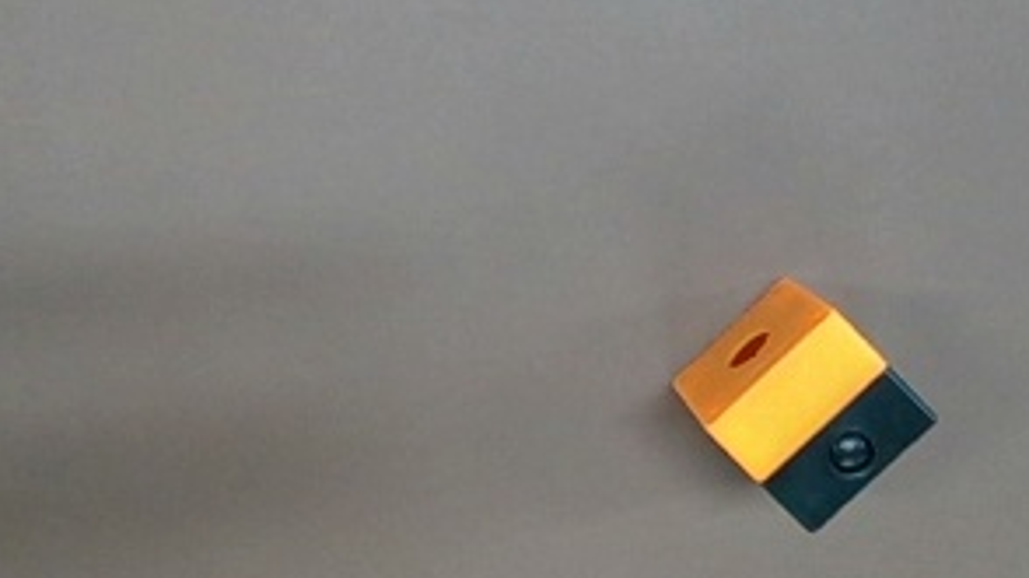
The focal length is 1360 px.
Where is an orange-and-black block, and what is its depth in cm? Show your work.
Pixel: (792, 394)
Edge pixels: (733, 327), (872, 475)
Span in the image = sqrt((872 - 733)^2 + (475 - 327)^2) = 203 px
Real span: about 8.6 cm
Distance from the camera = focal length * real span / span in the image = 1360 * 8.6 / 203 = 57.6 cm
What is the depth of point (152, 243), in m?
0.620
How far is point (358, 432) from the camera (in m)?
0.632
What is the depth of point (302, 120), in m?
0.611
